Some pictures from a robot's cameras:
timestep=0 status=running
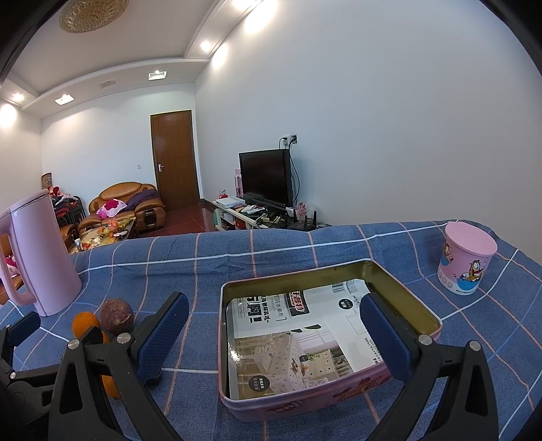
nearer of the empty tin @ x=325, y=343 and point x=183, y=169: the empty tin @ x=325, y=343
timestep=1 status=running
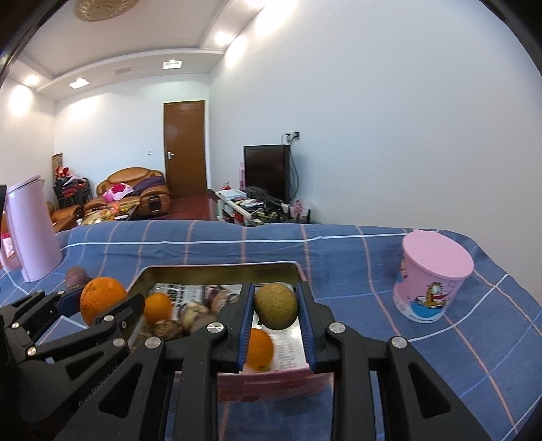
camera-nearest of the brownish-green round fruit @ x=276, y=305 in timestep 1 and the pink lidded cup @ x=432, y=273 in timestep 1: the brownish-green round fruit
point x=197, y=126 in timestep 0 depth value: 369.1 cm
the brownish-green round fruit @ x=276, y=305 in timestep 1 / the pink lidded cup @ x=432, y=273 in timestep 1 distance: 17.4 cm
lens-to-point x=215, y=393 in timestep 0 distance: 14.3 cm
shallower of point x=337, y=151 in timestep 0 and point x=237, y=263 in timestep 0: point x=237, y=263 in timestep 0
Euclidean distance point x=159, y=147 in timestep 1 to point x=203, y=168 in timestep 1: 109.3 cm
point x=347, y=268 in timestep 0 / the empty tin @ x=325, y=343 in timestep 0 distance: 10.8 cm
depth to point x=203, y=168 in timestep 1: 416.3 cm
